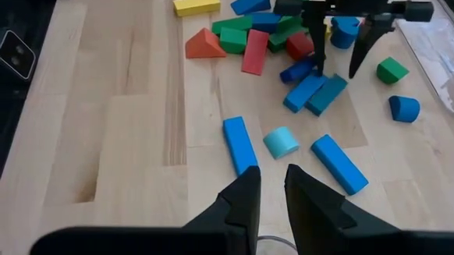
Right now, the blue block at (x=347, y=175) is 21.5 centimetres from the gripper tips.
